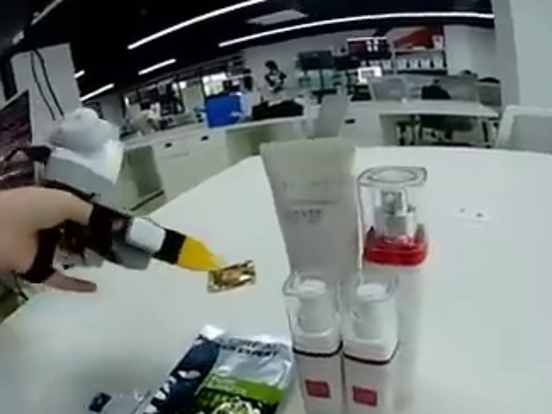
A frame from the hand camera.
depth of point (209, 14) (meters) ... 4.76
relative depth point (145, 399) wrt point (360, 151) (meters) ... -0.82
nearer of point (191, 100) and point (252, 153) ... point (252, 153)
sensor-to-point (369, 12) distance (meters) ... 5.13
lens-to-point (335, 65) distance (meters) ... 5.37
